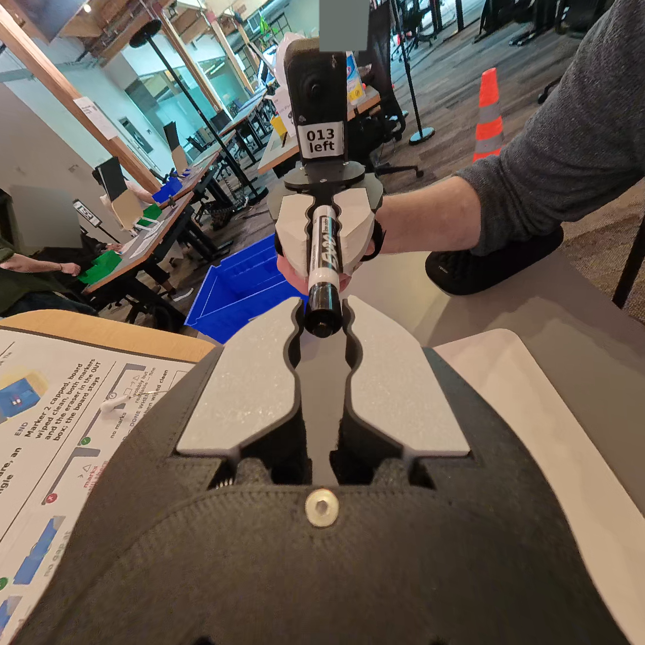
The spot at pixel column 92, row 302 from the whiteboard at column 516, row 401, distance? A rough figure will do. Around 311 cm.
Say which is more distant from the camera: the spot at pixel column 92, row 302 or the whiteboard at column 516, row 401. The spot at pixel column 92, row 302.
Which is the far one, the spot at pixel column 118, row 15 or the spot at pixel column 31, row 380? The spot at pixel column 118, row 15.
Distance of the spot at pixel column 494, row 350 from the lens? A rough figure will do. Around 34 cm.
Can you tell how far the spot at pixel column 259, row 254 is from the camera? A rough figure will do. Around 68 cm.
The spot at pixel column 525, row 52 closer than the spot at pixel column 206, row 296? No.
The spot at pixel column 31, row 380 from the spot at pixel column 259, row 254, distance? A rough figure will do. Around 50 cm.
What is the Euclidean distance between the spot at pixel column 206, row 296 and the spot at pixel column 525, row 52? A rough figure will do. Around 399 cm.
